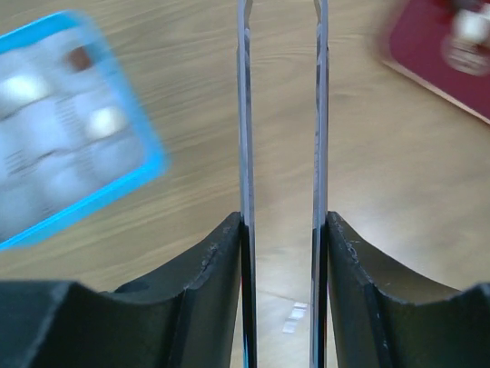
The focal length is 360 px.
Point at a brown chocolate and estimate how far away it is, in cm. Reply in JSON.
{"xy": [78, 56], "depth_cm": 38.5}
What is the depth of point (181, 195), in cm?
40.3
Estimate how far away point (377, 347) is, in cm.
6.4
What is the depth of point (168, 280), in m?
0.08
